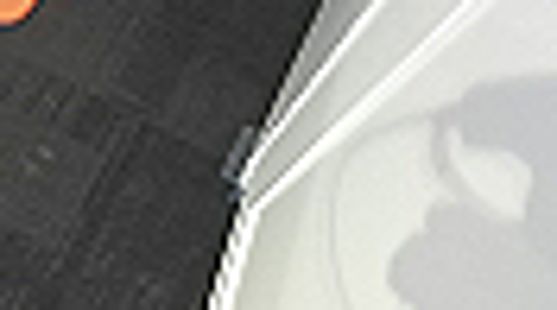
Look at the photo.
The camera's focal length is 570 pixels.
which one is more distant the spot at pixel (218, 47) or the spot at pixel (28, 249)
the spot at pixel (218, 47)

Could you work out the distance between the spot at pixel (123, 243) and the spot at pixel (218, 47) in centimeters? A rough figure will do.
38 centimetres

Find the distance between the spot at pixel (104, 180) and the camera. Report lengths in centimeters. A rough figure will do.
88 centimetres

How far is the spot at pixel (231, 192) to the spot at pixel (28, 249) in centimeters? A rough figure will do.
31 centimetres

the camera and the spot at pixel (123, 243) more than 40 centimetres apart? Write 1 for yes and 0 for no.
1

